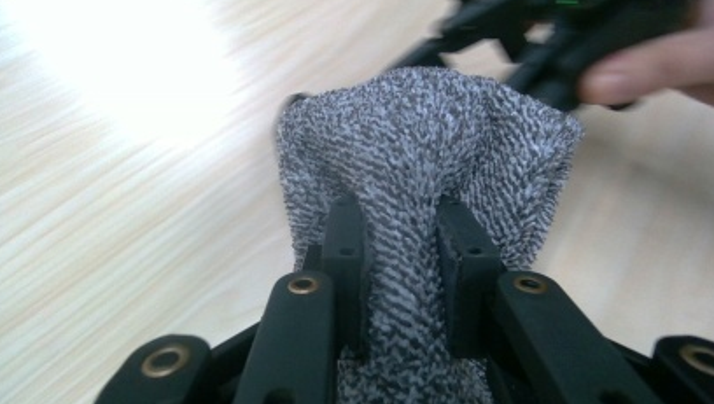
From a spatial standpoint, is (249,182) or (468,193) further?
(249,182)

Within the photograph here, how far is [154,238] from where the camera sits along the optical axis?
205mm

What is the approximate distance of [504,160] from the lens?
115 mm

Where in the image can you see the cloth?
(426, 149)

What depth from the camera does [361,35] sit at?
1.009ft

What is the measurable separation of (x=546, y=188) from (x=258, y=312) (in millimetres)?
141

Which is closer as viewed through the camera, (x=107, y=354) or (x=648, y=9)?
(x=648, y=9)

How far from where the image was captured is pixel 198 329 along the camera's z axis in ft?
0.59

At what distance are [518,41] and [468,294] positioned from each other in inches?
7.16

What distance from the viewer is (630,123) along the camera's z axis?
271mm

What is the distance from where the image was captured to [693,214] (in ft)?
0.76

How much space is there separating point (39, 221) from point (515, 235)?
24.0 centimetres

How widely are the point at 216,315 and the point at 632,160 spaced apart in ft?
0.90

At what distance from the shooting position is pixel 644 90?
151mm

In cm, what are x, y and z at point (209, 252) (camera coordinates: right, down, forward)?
(-7.9, 2.7, 20.2)

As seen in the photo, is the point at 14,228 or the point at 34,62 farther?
the point at 34,62

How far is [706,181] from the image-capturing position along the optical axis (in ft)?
0.81

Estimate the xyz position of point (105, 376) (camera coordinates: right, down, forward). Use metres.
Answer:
(-0.112, 0.078, 0.168)
